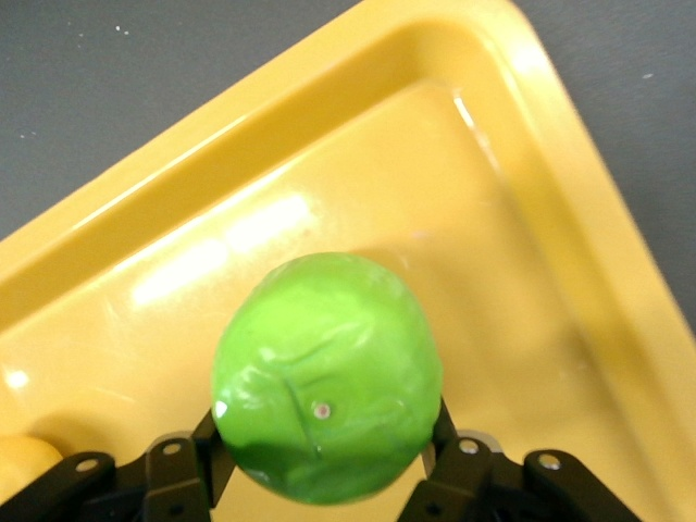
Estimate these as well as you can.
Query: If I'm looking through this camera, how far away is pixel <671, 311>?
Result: 134 mm.
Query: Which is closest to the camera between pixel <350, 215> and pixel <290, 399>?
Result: Pixel <290, 399>.
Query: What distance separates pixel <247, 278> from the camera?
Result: 187 mm.
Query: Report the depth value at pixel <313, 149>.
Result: 177 mm.
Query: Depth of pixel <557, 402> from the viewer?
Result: 168 mm.
